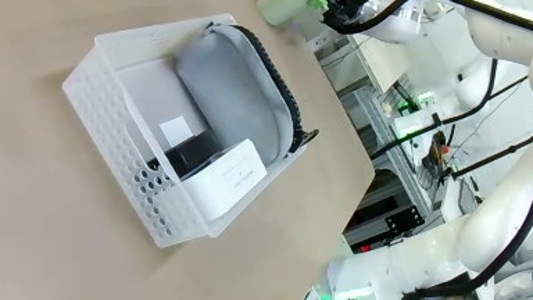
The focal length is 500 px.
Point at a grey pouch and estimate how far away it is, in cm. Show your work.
Pixel: (225, 68)
Edge pixels: (202, 33), (281, 157)
Size in the image = sqrt((281 - 202)**2 + (157 - 33)**2) = 147 px
Real size ~ 18.2 cm
Depth = focal length * real size / size in the image = 500 * 18.2 / 147 = 61.9 cm
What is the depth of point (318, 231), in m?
0.775
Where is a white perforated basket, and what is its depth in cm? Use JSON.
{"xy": [99, 96], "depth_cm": 45.3}
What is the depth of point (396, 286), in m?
0.969
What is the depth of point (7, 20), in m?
0.442
